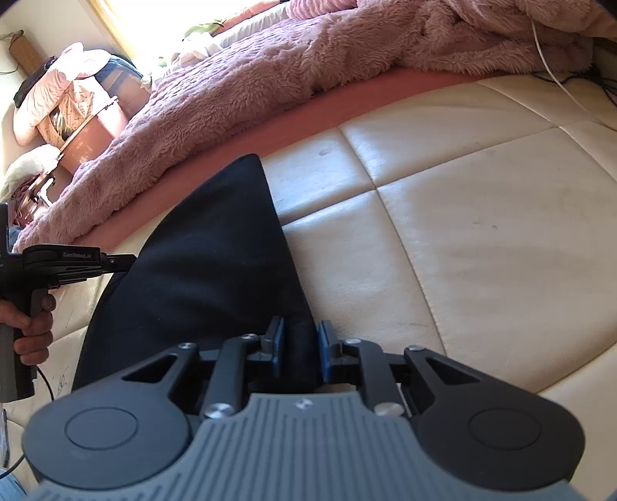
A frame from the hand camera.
Q: farther from camera: the spot at pixel (155,82) or the spot at pixel (358,217)?
A: The more distant is the spot at pixel (155,82).
Q: How much distance lies between the spot at pixel (317,291) and the pink blanket at (301,73), point to point?
A: That's roughly 34.1 cm.
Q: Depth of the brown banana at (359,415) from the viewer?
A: This photo doesn't show any brown banana.
Q: Is it the case that the spot at pixel (518,381) lies farther from the camera than the quilted cream cushion at (462,239)?
A: No.
